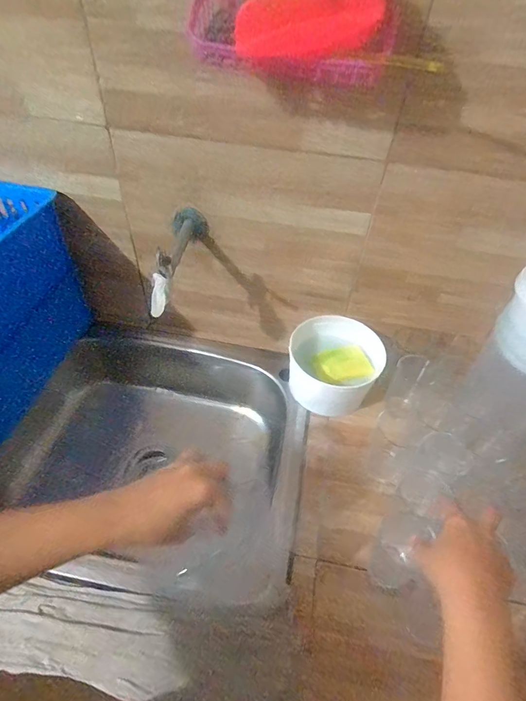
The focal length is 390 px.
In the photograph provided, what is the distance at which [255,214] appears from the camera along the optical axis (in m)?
0.614

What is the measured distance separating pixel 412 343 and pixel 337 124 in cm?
41.6

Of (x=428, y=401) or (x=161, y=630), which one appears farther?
(x=428, y=401)

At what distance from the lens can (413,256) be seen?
631 mm

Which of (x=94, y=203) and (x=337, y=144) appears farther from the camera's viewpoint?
(x=94, y=203)

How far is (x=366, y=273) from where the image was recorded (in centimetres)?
66.8

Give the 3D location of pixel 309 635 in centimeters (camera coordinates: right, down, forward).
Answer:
(6.0, 36.3, 49.4)

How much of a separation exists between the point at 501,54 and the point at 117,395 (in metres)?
0.854

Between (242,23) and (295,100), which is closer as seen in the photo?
(242,23)

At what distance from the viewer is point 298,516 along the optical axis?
23.02 inches

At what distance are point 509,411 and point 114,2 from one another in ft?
2.445

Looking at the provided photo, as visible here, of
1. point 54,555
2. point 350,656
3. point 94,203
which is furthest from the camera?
point 94,203

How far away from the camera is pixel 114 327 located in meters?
0.822

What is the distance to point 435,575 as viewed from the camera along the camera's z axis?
0.371 m

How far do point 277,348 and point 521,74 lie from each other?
0.572 metres

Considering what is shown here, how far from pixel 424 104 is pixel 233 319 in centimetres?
48.6

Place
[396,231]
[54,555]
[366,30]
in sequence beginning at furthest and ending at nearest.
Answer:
1. [396,231]
2. [366,30]
3. [54,555]

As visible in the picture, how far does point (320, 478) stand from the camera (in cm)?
62.7

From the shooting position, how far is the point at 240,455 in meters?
0.865

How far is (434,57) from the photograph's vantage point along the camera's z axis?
43.4 centimetres

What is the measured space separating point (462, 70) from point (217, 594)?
28.17 inches

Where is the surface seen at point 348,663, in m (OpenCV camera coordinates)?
(0.106, 0.388, 0.479)

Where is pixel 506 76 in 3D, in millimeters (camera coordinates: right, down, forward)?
(276, -311, 439)
